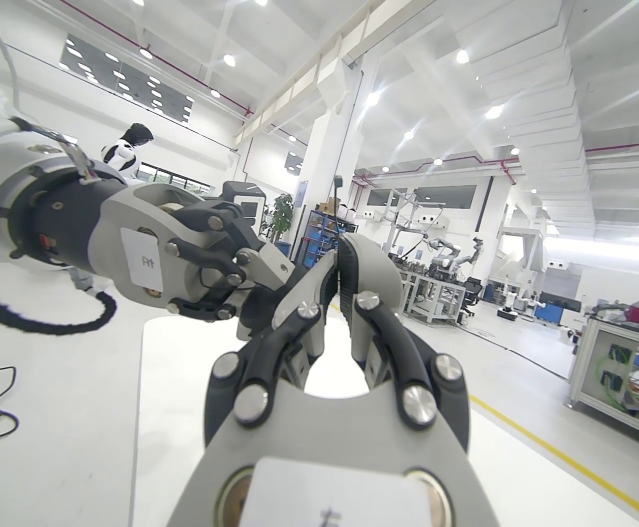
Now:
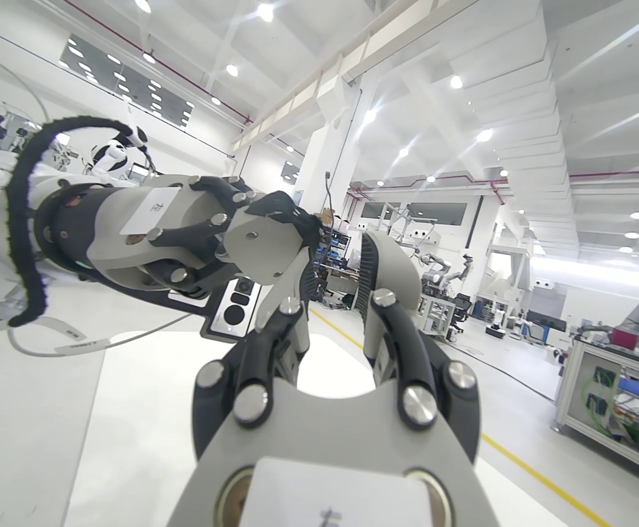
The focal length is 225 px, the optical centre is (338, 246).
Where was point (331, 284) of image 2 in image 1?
hidden
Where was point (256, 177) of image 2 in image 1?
[260, 170]
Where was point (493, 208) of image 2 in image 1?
[504, 189]
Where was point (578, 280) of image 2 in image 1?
[594, 259]
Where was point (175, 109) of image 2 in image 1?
[176, 105]
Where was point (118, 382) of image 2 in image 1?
[157, 361]
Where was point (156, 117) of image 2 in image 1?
[157, 114]
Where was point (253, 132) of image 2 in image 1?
[254, 124]
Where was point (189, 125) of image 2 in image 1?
[191, 120]
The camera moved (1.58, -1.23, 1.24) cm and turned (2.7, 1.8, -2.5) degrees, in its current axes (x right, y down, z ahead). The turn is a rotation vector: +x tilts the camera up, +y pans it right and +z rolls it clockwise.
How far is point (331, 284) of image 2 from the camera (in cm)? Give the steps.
Match in image 1: hidden, so can't triangulate
Estimated depth ≈ 449.8 cm
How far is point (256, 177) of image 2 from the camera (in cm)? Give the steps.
Match in image 1: (260, 170)
Lens distortion: small
Without the rotation = (260, 170) rotated by (-2.7, -1.8, 2.5) degrees = (256, 177)
Disparity in x = 256 − 256 = 0 px, too small to triangulate
Estimated depth ≈ 754.2 cm
